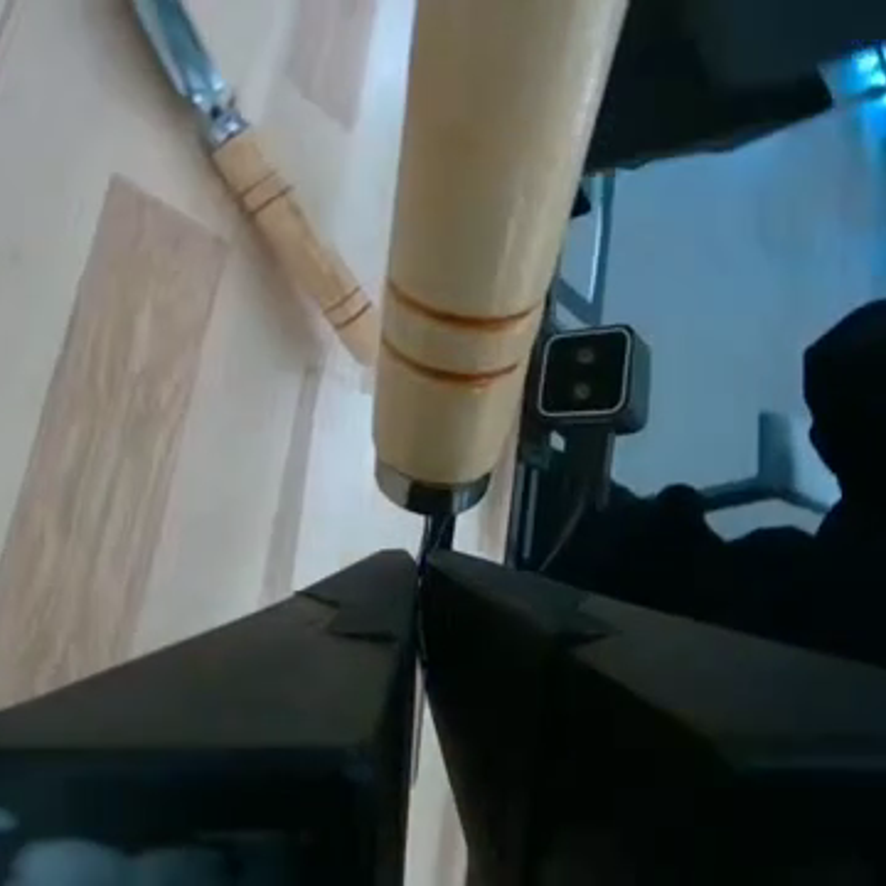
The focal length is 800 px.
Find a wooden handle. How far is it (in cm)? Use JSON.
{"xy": [513, 57], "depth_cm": 6.9}
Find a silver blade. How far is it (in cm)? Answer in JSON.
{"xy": [200, 84], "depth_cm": 25.7}
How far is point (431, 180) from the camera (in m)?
0.08
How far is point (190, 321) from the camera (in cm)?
26.0
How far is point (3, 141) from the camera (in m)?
0.22
